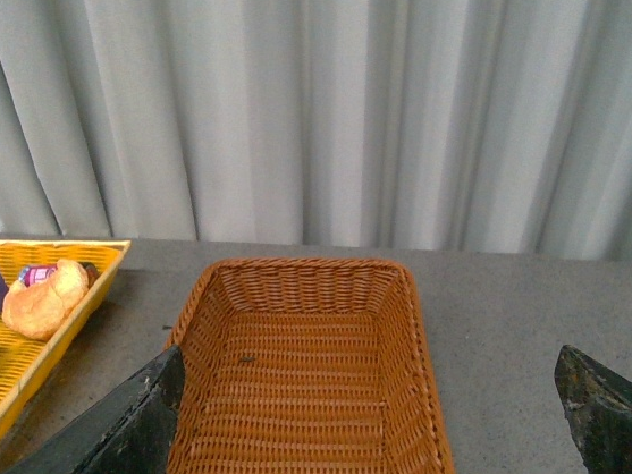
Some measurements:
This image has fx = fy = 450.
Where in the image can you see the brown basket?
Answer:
column 405, row 320
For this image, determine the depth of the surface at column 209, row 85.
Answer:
~62.4 cm.
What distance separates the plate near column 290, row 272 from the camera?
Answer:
Not in the image.
